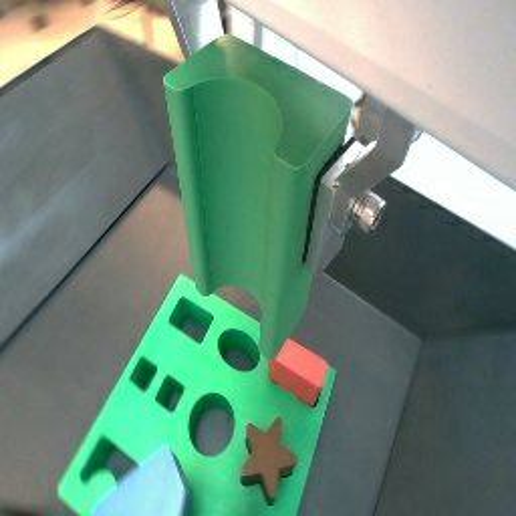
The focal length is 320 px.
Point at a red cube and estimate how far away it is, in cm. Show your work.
Location: (299, 367)
Opposite edges: (288, 390), (311, 352)
Apparent size = sqrt((311 - 288)^2 + (390 - 352)^2) = 44 px
Physical size: about 5.0 cm
Distance from the camera = focal length * physical size / apparent size = 320 * 5.0 / 44 = 36.4 cm
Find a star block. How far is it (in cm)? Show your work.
Location: (265, 460)
Opposite edges: (249, 457), (295, 462)
Apparent size = sqrt((295 - 249)^2 + (462 - 457)^2) = 46 px
Physical size: about 4.3 cm
Distance from the camera = focal length * physical size / apparent size = 320 * 4.3 / 46 = 29.9 cm
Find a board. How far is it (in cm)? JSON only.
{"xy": [125, 428], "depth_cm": 35.3}
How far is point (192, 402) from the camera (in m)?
0.366
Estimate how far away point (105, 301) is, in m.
0.478
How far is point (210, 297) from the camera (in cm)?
42.6
